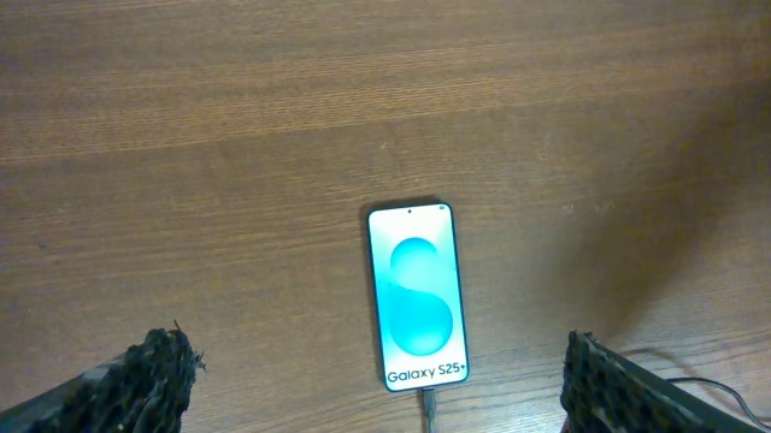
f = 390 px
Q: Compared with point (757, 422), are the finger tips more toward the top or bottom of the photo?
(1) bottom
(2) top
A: (2)
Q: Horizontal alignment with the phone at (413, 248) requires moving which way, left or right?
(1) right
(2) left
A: (1)
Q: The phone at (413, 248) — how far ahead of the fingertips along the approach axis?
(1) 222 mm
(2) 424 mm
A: (1)
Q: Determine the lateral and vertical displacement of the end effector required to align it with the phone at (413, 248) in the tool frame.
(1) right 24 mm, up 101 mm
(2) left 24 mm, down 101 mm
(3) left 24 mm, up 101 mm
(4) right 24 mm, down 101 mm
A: (4)
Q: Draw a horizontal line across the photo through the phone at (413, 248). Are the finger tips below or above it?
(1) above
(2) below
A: (2)
